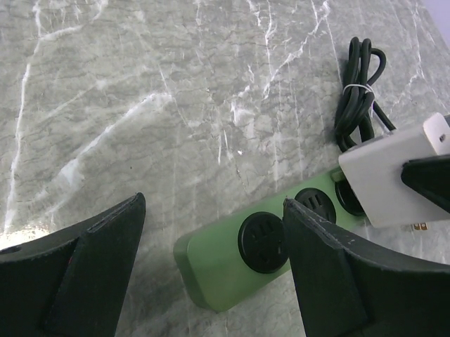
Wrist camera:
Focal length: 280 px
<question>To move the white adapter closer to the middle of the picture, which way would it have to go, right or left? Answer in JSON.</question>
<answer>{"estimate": "left"}</answer>
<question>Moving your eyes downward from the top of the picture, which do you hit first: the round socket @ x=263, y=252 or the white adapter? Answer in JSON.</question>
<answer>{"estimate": "the white adapter"}</answer>
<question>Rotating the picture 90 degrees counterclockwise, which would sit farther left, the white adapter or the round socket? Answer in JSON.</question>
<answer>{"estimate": "the white adapter"}</answer>
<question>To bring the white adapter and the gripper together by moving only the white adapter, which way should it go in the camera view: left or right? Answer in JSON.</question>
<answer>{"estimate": "left"}</answer>
